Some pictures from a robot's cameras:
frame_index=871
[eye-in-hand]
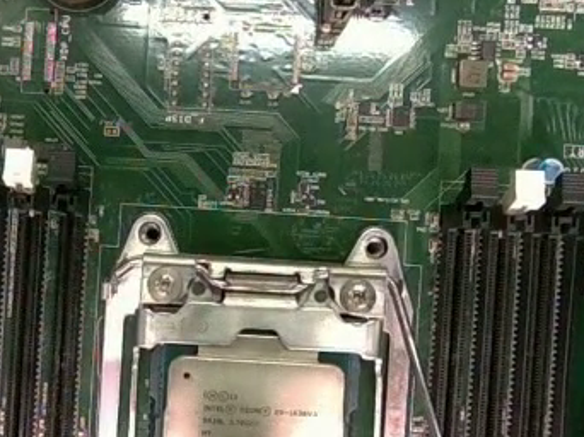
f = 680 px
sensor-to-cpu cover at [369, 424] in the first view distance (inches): 6.5
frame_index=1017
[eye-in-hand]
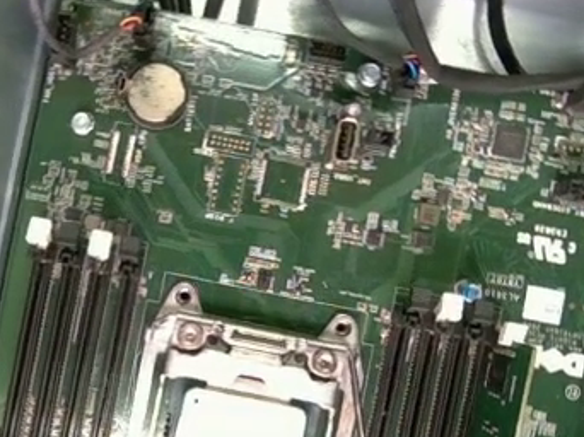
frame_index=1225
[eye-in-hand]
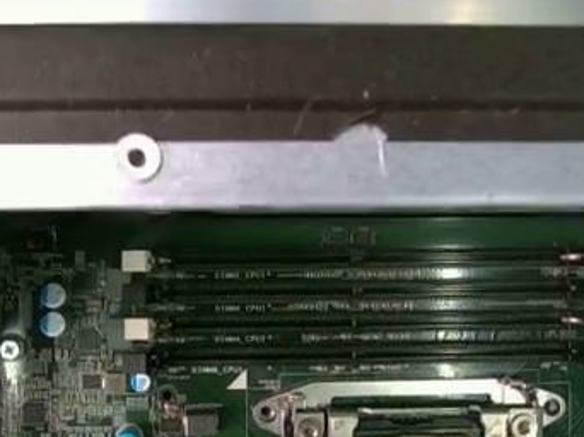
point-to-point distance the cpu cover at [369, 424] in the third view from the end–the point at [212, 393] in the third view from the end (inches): 1.6
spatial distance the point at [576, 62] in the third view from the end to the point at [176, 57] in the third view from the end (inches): 3.9
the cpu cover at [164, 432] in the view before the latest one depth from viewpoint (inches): 8.8
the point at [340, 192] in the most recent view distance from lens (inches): 2.8
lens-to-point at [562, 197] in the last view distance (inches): 3.0
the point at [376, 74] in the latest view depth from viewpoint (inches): 2.8
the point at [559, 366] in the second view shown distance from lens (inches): 9.6
